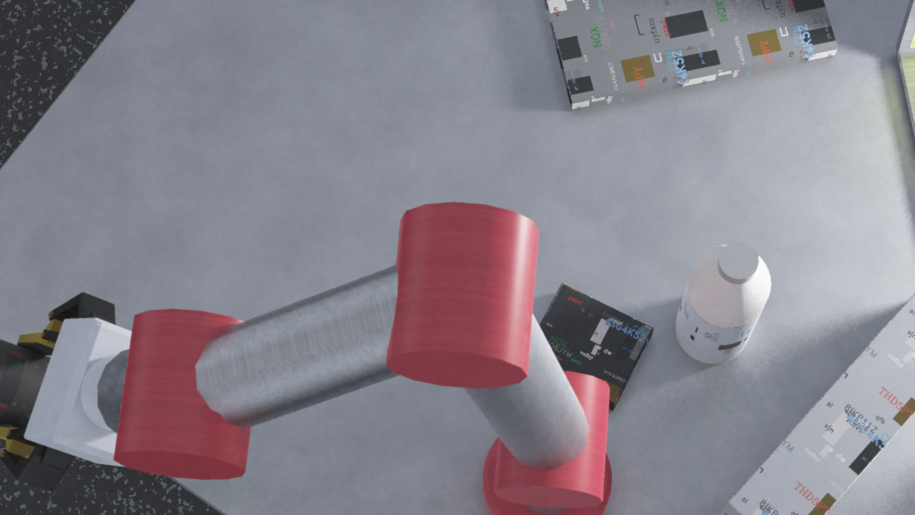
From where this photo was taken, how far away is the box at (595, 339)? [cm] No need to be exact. 160 centimetres
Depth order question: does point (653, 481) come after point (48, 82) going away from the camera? no
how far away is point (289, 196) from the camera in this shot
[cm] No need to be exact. 167 centimetres
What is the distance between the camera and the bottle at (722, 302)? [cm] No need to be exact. 148 centimetres
